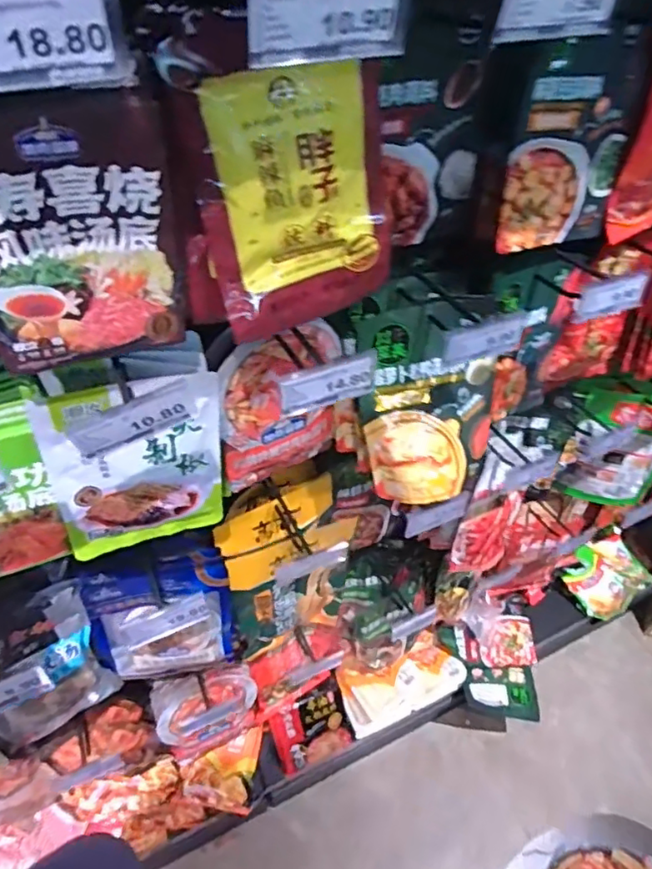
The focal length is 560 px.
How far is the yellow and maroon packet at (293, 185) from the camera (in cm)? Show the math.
Opposite edges: (268, 69), (268, 338)
Real span ≈ 22.7 cm
Span in pixels = 338 - 69 = 269 px
Distance from the camera = focal length × real span / span in pixels = 560 × 22.7 / 269 = 47.3 cm
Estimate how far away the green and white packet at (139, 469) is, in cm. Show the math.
Opposite edges: (38, 450), (220, 405)
Real span ≈ 20.5 cm
Span in pixels = √((220 - 38)² + (450 - 405)²) = 187 px
Distance from the camera = focal length × real span / span in pixels = 560 × 20.5 / 187 = 61.4 cm
